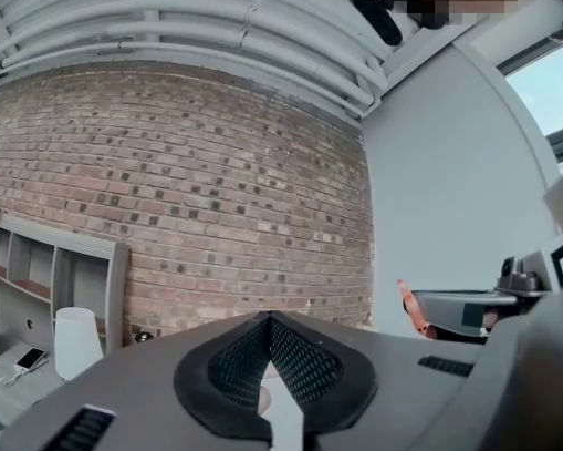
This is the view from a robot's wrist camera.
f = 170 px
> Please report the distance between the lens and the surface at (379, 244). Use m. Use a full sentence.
Looking through the camera, the surface at (379, 244) is about 1.073 m away.
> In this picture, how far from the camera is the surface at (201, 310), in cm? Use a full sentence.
The range from the camera to the surface at (201, 310) is 59.4 cm.
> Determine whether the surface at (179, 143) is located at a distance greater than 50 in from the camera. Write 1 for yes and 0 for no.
0
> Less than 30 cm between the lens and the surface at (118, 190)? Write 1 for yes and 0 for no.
0
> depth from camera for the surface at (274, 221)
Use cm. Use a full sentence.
The depth of the surface at (274, 221) is 81.1 cm.
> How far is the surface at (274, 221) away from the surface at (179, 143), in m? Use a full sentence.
The surface at (179, 143) lies at a distance from the surface at (274, 221) of about 0.600 m.
